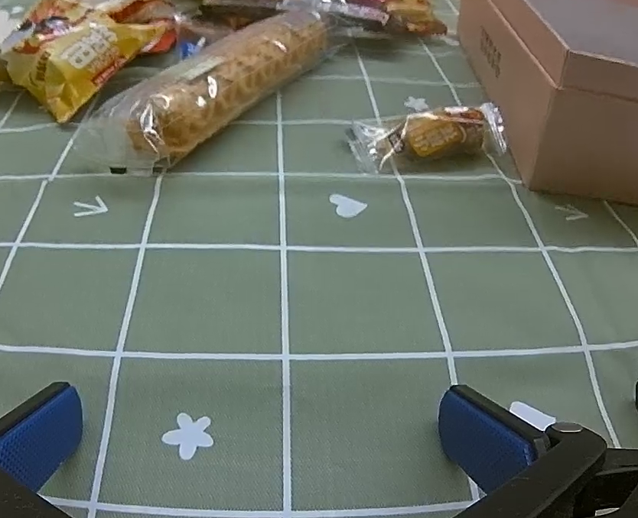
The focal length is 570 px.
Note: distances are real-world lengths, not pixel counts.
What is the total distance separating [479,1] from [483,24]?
0.02 m

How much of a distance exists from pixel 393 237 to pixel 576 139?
0.10 meters

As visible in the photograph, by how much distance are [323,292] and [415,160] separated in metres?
0.10

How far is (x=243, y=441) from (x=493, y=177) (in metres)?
0.17

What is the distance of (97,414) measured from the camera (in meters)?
0.15

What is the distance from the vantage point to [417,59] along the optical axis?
13.77 inches

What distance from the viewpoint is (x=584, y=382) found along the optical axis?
172mm

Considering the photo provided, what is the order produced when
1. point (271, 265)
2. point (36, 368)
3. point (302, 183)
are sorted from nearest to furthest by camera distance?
point (36, 368)
point (271, 265)
point (302, 183)

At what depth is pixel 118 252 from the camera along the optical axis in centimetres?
20.2

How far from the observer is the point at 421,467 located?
14.8 centimetres

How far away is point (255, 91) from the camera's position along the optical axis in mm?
277

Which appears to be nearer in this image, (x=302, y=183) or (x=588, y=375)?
(x=588, y=375)

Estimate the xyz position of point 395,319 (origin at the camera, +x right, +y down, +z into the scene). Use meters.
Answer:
(0.026, 0.020, 0.188)

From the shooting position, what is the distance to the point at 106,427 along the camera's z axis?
14.9 cm

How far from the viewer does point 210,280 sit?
194 millimetres

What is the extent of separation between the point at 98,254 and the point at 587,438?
17.3cm

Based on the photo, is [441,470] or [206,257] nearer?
[441,470]

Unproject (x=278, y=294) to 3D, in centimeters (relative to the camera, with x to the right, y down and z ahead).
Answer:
(-1.4, 1.2, 19.3)

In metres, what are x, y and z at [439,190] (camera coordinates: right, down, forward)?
(0.052, -0.029, 0.243)

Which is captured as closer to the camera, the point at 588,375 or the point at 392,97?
the point at 588,375

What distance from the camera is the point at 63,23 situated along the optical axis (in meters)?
0.30

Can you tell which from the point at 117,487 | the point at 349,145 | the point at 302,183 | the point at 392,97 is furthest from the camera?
the point at 392,97

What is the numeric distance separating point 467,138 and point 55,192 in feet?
0.62
